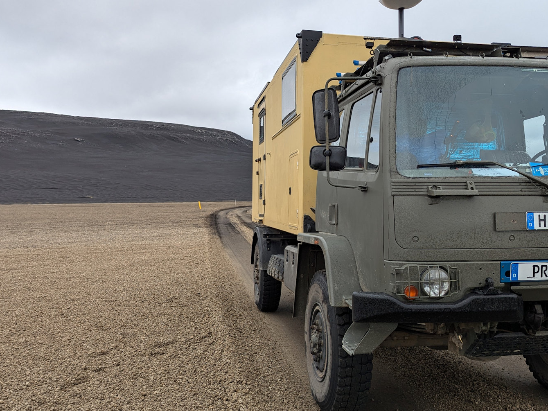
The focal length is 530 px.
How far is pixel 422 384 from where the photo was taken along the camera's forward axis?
14.5 ft

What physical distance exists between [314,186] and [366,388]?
208 centimetres

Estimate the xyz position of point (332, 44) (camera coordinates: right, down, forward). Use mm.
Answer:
(581, -1608, 5251)

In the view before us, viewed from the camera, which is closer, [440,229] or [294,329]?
[440,229]

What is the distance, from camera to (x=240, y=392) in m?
4.25

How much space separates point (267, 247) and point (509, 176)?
422 centimetres

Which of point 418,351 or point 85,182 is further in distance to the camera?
point 85,182

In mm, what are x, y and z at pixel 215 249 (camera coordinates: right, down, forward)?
(-1575, 1185, 14391)

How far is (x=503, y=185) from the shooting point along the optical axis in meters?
3.11

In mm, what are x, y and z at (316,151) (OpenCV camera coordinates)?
(310, -386, 3792)

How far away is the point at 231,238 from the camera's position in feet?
56.6

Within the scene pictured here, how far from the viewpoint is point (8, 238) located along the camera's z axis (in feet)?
58.5

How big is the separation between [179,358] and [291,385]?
129cm

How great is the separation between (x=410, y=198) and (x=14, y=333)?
5195 mm

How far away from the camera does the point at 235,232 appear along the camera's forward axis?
19.5 metres

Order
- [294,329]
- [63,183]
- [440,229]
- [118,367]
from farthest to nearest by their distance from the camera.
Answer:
1. [63,183]
2. [294,329]
3. [118,367]
4. [440,229]

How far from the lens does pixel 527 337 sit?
323 cm

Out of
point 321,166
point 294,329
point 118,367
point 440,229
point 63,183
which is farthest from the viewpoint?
point 63,183

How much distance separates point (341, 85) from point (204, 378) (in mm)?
2770

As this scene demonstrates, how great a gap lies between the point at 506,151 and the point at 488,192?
44 centimetres

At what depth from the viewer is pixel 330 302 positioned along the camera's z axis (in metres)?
3.53

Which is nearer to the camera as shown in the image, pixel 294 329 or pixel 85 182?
pixel 294 329

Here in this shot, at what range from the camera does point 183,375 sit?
4718 mm
